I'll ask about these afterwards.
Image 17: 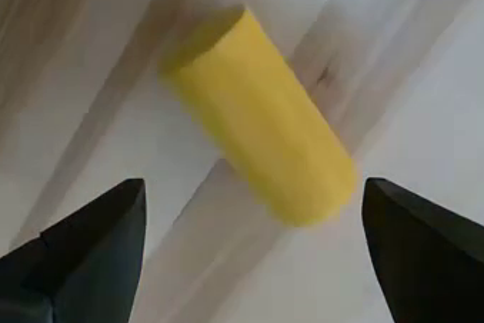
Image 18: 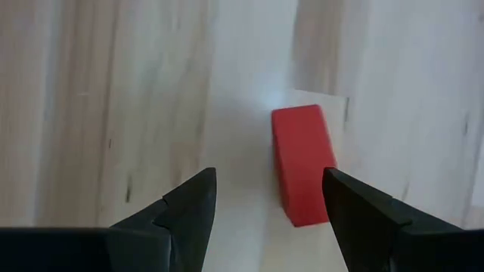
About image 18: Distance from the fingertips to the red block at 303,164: 3.4 cm.
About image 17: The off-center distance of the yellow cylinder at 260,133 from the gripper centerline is 0.3 cm right.
